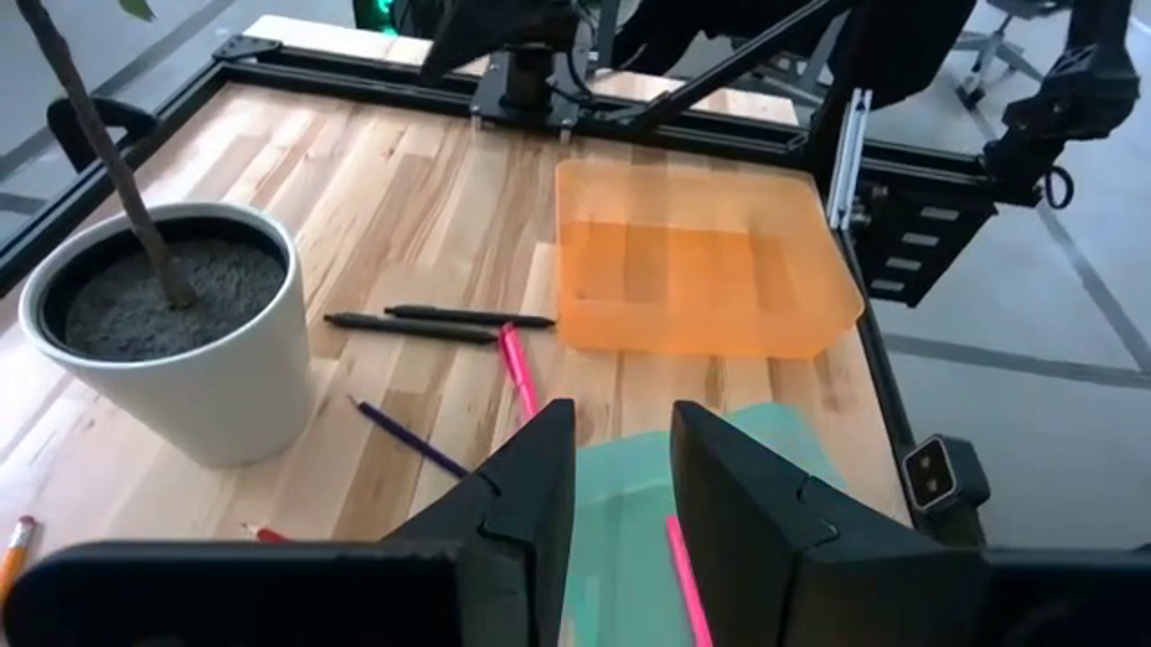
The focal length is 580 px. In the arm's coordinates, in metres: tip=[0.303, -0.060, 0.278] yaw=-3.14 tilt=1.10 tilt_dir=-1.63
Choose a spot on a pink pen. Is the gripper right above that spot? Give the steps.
Pink pen: at (513, 356)
Spot straight below the gripper: below the picture
Offset right in the picture ≈ -0.035 m
Offset up in the picture ≈ 0.246 m
Picture right, in the arm's axes = (cos(yaw), sin(yaw)) = (cos(-3.14), sin(-3.14)) = (-1.000, -0.002)
Picture up, in the arm's axes = (-sin(yaw), cos(yaw)) = (0.002, -1.000)
Move = offset right × picture right + offset up × picture up = -0.035 × (-1.000, -0.002) + 0.246 × (0.002, -1.000) = (0.035, -0.246) m
Target = tip + move = (0.303, -0.060) + (0.035, -0.246) = (0.338, -0.306) m
Distance to move = √(0.035² + (-0.246)²) = 0.248 m
Lined up (within 0.02 m)? 0.248 ≥ 0.02, so no
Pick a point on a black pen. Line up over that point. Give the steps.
Black pen: at (346, 320)
Spot straight below the gripper: below the picture
Offset right in the picture ≈ -0.176 m
Offset up in the picture ≈ 0.272 m
Picture right, in the arm's axes = (cos(yaw), sin(yaw)) = (cos(-3.14), sin(-3.14)) = (-1.000, -0.002)
Picture up, in the arm's axes = (-sin(yaw), cos(yaw)) = (0.002, -1.000)
Move = offset right × picture right + offset up × picture up = -0.176 × (-1.000, -0.002) + 0.272 × (0.002, -1.000) = (0.177, -0.272) m
Target = tip + move = (0.303, -0.060) + (0.177, -0.272) = (0.480, -0.332) m
Distance to move = √(0.177² + (-0.272)²) = 0.325 m
Lined up already (within 0.02 m)? 0.325 ≥ 0.02, so no
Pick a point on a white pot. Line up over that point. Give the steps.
White pot: at (218, 396)
Spot straight below the gripper: below the picture
Offset right in the picture ≈ -0.193 m
Offset up in the picture ≈ 0.131 m
Picture right, in the arm's axes = (cos(yaw), sin(yaw)) = (cos(-3.14), sin(-3.14)) = (-1.000, -0.002)
Picture up, in the arm's axes = (-sin(yaw), cos(yaw)) = (0.002, -1.000)
Move = offset right × picture right + offset up × picture up = -0.193 × (-1.000, -0.002) + 0.131 × (0.002, -1.000) = (0.193, -0.131) m
Target = tip + move = (0.303, -0.060) + (0.193, -0.131) = (0.496, -0.191) m
Distance to move = √(0.193² + (-0.131)²) = 0.233 m
Lined up already (within 0.02 m)? 0.233 ≥ 0.02, so no
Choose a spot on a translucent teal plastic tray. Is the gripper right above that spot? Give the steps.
Translucent teal plastic tray: at (621, 599)
Spot straight below the gripper: below the picture
Offset right in the picture ≈ 0.048 m
Offset up in the picture ≈ 0.064 m
Picture right, in the arm's axes = (cos(yaw), sin(yaw)) = (cos(-3.14), sin(-3.14)) = (-1.000, -0.002)
Picture up, in the arm's axes = (-sin(yaw), cos(yaw)) = (0.002, -1.000)
Move = offset right × picture right + offset up × picture up = 0.048 × (-1.000, -0.002) + 0.064 × (0.002, -1.000) = (-0.048, -0.064) m
Target = tip + move = (0.303, -0.060) + (-0.048, -0.064) = (0.255, -0.124) m
Distance to move = √((-0.048)² + (-0.064)²) = 0.080 m
Lined up (within 0.02 m)? 0.080 ≥ 0.02, so no
